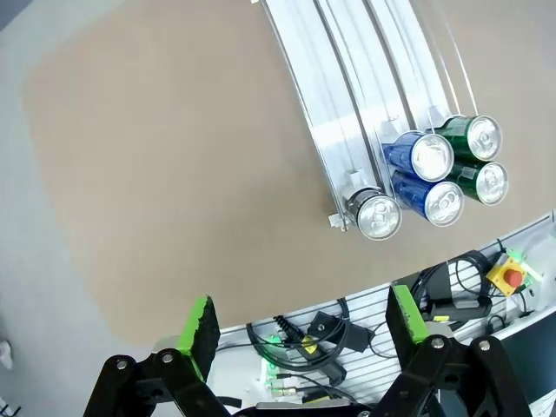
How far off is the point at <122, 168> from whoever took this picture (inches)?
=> 18.4
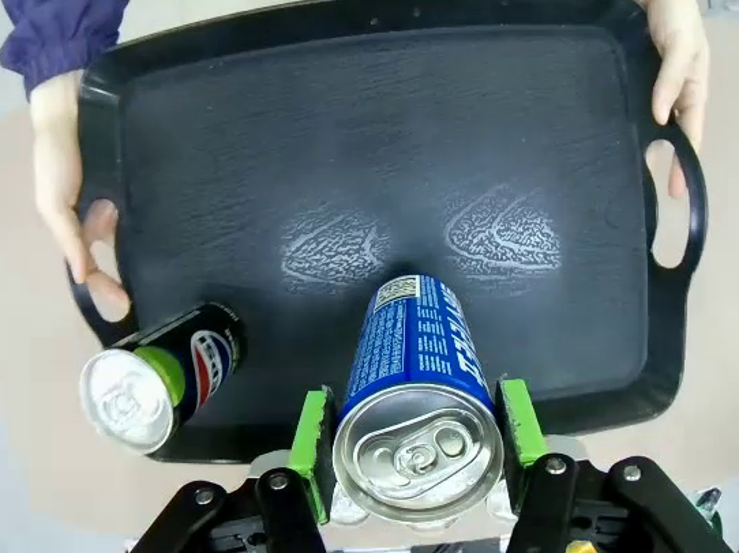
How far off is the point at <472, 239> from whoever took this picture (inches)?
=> 12.6
